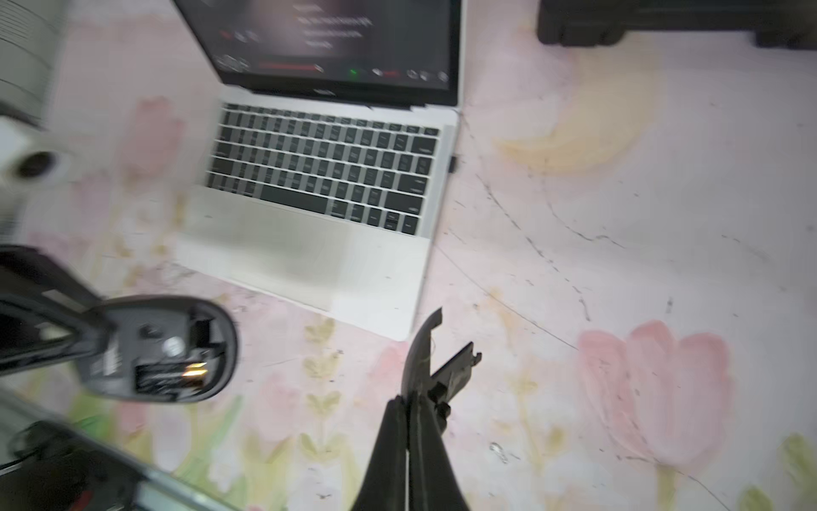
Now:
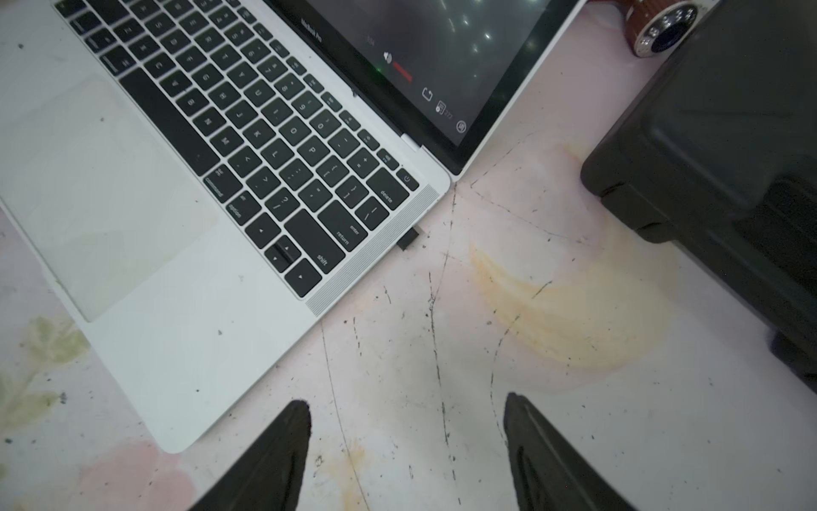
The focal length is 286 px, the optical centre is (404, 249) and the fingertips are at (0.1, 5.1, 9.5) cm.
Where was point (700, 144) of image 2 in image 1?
out of view
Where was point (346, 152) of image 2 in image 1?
[387, 143]
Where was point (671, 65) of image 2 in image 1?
out of view
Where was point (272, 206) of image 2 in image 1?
[370, 202]
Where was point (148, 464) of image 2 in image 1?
[395, 355]
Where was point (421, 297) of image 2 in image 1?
[479, 190]
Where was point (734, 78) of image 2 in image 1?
out of view
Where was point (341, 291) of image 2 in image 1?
[433, 218]
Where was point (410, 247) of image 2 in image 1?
[456, 168]
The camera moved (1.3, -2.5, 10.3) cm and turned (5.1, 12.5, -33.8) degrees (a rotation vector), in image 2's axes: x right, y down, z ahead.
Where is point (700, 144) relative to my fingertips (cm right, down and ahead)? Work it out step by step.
Match in image 1: out of view, so can't triangulate
Depth by eye ≈ 14.9 cm
Right of the camera ≈ 15.5 cm
Down from the camera ≈ -5.1 cm
Offset = (right, down, depth) − fingertips = (15.5, -5.1, 14.9) − (0.1, 5.1, 9.5) = (15.4, -10.2, 5.4) cm
Would the fingertips close on that exact spot? no
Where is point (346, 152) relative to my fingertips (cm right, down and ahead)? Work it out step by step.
Match in image 1: (387, 143)
Lens distortion: small, but non-square pixels can throw off triangulation
Depth by eye ≈ 19.2 cm
Right of the camera ≈ -3.9 cm
Down from the camera ≈ -6.1 cm
Offset = (right, down, depth) − fingertips = (-3.9, -6.1, 19.2) − (0.1, 5.1, 9.5) = (-4.0, -11.2, 9.7) cm
Would the fingertips close on that exact spot? no
